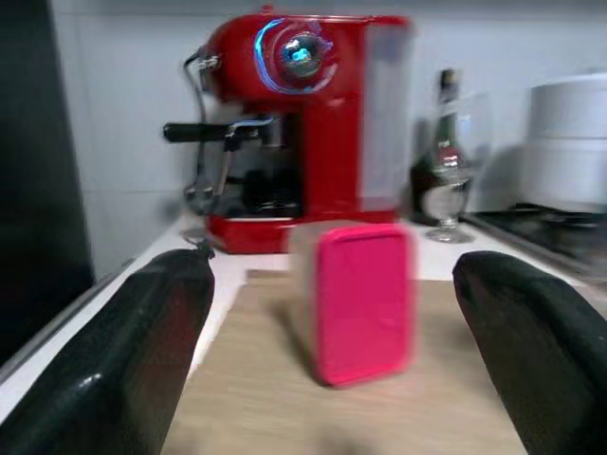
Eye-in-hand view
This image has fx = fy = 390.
<question>From the camera, how far is point (x=275, y=409)?
a. 20.3 centimeters
b. 4.3 centimeters
c. 9.3 centimeters</question>
<answer>a</answer>
<question>Depth ordering question: point (x=101, y=184) in front of point (x=442, y=246) relative to the camera?
a. No
b. Yes</question>
<answer>a</answer>
<question>Compute the depth of the container at (x=361, y=301) in camera coordinates.
a. 21.7 centimeters
b. 33.0 centimeters
c. 9.3 centimeters
d. 14.2 centimeters</question>
<answer>a</answer>
